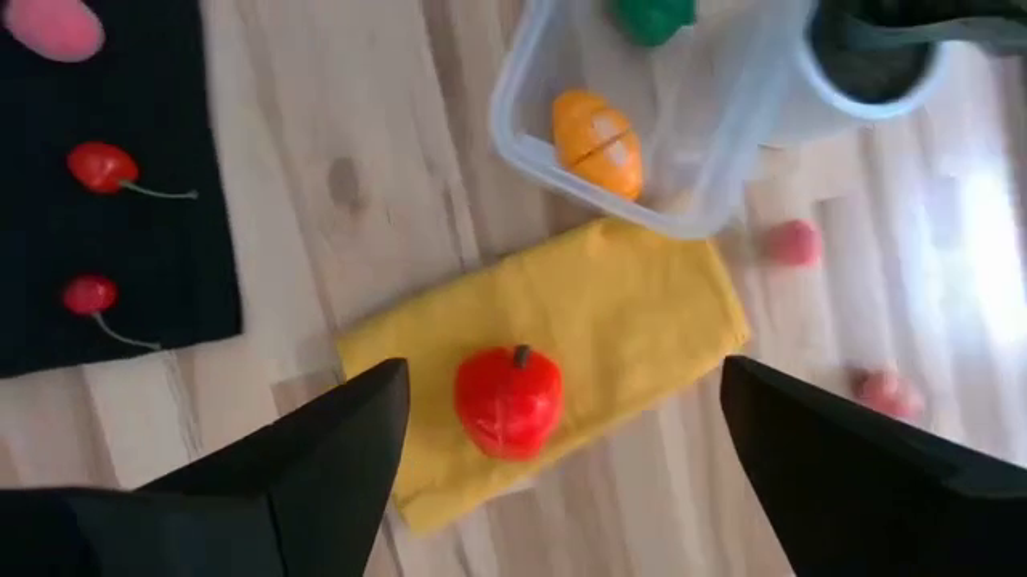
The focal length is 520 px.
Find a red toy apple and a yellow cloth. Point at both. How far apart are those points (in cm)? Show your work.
Red toy apple: at (507, 377), depth ≈ 26.7 cm
Yellow cloth: at (615, 297), depth ≈ 31.4 cm
Offset across the image ≈ 7.5 cm
Depth offset = 31.4 - 26.7 = 4.7 cm
Distance = √(offset across the image² + depth offset²) = √(7.5² + 4.7²) = 8.9 cm
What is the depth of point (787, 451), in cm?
8.3
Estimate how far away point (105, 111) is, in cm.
26.0
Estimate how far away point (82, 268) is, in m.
0.256
